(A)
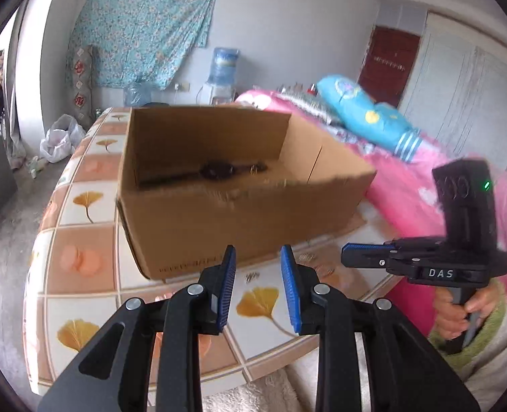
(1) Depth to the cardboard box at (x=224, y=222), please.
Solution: Roughly 16.9 cm.
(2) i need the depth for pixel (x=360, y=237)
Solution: Maybe 30.5 cm.
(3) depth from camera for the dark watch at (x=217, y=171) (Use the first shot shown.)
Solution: Estimated at 33.6 cm.
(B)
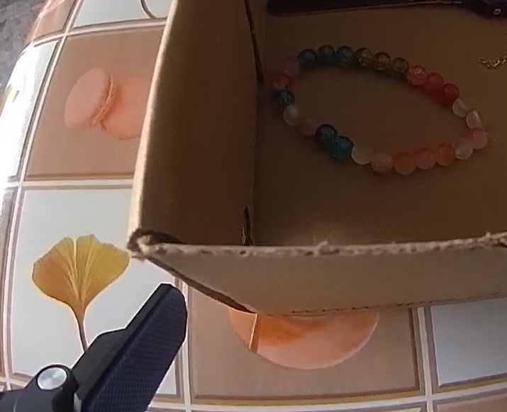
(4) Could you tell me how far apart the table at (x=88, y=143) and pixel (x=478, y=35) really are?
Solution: Somewhere around 21.7 cm.
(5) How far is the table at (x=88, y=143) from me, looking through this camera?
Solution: I'd estimate 21.3 cm.
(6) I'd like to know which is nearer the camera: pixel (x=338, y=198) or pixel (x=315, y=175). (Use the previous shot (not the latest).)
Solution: That's pixel (x=338, y=198).
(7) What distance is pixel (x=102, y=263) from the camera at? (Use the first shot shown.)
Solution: Depth: 17.9 cm.
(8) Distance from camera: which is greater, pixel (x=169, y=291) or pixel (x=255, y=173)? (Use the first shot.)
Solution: Pixel (x=255, y=173) is further.
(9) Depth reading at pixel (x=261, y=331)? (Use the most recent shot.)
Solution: About 17.2 cm from the camera.
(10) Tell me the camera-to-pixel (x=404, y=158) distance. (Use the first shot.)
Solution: 58.1 cm from the camera.
